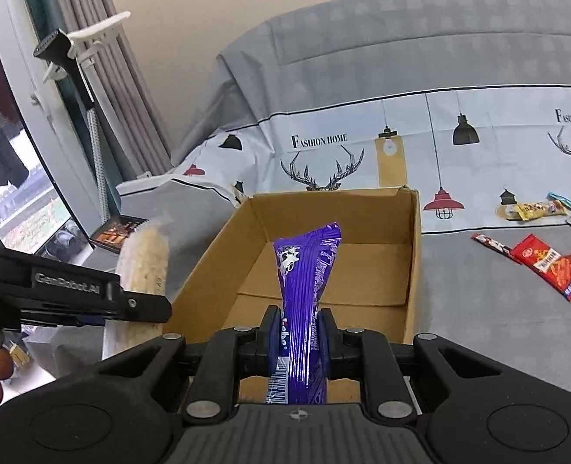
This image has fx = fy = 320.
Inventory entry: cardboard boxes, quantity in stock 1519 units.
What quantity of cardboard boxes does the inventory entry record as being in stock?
1519 units
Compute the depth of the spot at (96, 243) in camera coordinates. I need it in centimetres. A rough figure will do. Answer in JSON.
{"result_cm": 50}
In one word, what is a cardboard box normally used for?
Storage
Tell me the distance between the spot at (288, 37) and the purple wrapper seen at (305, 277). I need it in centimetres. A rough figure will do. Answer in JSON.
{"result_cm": 71}
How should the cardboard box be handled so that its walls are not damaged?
It should be gripped gently, without squeezing or crushing its thin sides.
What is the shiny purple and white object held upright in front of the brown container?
It is a packaged item in a shiny purple wrapper.
